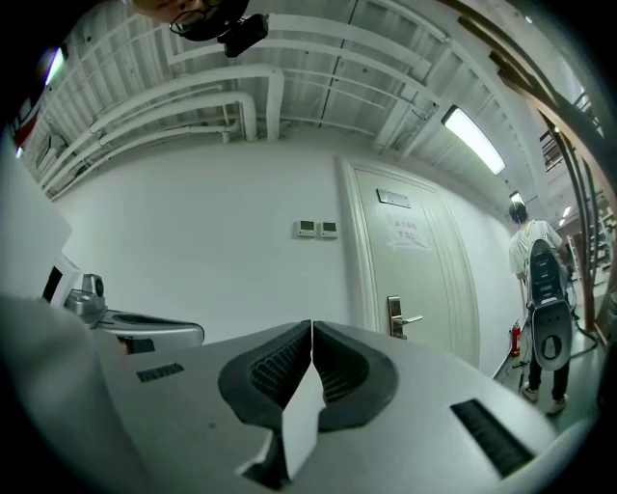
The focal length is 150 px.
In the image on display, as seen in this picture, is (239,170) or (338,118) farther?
(338,118)

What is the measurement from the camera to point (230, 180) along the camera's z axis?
73.3 centimetres

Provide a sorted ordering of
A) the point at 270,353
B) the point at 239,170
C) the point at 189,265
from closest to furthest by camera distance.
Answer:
the point at 270,353 → the point at 189,265 → the point at 239,170

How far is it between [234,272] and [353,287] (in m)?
0.535

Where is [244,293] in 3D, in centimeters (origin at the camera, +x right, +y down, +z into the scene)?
(-28.3, 18.9, 55.2)

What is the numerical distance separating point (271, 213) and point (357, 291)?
0.564 m

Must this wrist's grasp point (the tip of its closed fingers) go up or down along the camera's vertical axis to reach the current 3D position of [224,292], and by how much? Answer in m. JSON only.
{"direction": "down", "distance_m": 0.134}

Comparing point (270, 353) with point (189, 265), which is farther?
point (189, 265)

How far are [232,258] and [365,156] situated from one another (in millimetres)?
1239

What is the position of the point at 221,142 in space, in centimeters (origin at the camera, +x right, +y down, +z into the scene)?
(-69.0, -79.6, 84.3)

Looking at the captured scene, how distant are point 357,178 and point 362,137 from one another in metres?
0.700

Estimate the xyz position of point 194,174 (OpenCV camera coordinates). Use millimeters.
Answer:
(-748, -466, 707)

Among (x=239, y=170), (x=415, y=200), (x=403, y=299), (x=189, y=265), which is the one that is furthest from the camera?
(x=415, y=200)

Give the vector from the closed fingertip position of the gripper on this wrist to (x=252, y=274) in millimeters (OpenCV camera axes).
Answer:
(-252, 60, 480)

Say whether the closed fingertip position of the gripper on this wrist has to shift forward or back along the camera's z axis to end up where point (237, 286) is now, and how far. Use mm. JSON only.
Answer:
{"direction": "forward", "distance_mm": 451}

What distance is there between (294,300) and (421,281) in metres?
0.752

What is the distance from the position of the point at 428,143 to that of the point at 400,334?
6.370 ft

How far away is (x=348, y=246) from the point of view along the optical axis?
72.2 centimetres

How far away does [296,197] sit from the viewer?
0.771m

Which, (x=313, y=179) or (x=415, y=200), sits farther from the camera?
(x=415, y=200)

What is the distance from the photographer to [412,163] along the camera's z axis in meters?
1.252

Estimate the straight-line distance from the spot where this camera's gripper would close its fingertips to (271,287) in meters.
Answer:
0.519

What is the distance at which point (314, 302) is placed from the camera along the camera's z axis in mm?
596

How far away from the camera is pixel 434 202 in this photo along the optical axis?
41.92 inches

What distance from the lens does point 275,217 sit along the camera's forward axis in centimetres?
70.2

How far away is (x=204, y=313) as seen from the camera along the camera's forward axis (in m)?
0.490

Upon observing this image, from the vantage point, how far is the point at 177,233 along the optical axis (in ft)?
1.878
